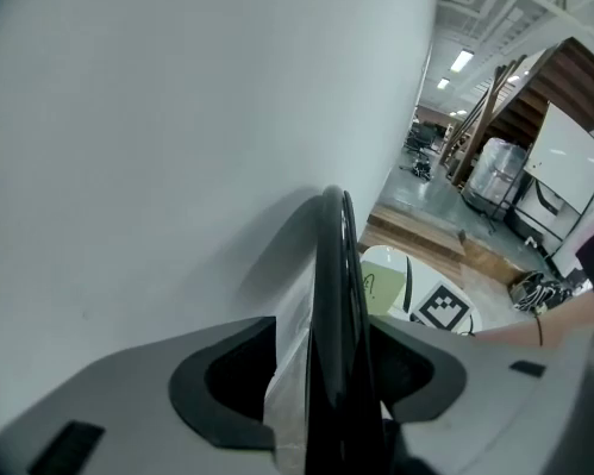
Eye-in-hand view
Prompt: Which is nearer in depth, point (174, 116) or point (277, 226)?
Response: Point (174, 116), it seems.

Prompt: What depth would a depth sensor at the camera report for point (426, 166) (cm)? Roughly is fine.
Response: Point (426, 166) sits about 266 centimetres away.

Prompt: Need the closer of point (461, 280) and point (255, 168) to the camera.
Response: That's point (255, 168).

